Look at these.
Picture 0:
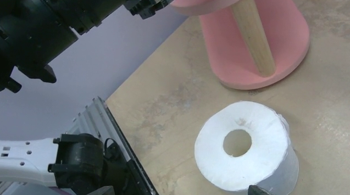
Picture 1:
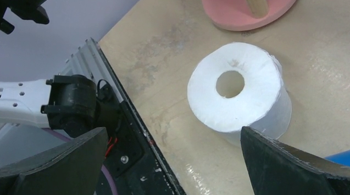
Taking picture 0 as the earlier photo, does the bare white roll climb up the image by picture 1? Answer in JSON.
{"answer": "yes"}
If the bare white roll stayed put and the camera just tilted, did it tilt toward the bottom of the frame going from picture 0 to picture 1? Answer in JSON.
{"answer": "yes"}
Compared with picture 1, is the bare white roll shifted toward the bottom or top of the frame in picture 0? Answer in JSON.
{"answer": "bottom"}
